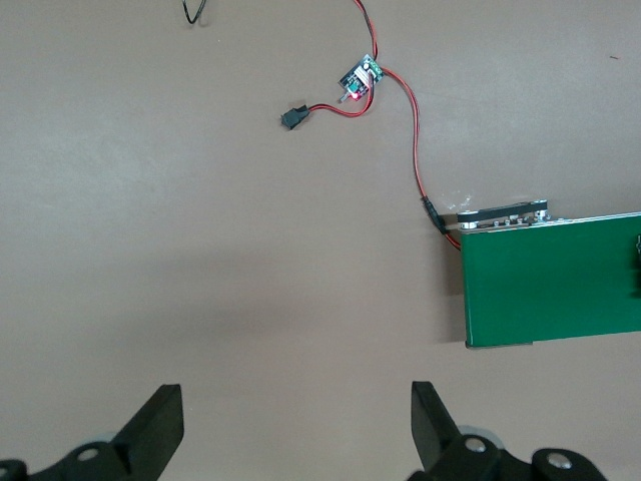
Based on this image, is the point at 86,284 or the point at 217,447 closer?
the point at 86,284

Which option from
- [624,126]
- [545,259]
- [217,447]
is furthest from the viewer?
[217,447]

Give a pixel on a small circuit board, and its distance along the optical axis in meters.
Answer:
(358, 78), 0.506 meters

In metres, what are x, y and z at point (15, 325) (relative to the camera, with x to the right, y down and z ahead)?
(-0.479, 0.125, 0.597)

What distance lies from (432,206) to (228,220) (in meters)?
0.287

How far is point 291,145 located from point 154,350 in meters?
0.374

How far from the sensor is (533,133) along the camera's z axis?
51.7 centimetres

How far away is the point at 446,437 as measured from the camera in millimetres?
113

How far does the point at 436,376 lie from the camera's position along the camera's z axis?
1.913 ft

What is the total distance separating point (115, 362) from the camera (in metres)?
0.601

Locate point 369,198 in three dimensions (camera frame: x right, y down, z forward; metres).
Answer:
(0.063, -0.064, 0.542)

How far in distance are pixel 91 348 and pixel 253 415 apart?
0.897 ft

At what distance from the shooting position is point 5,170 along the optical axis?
1.824ft

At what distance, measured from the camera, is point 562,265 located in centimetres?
47.6

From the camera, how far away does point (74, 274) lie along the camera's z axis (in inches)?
22.80

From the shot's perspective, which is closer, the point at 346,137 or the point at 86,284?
the point at 346,137

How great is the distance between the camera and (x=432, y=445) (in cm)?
12.1

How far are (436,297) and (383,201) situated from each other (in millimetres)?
159
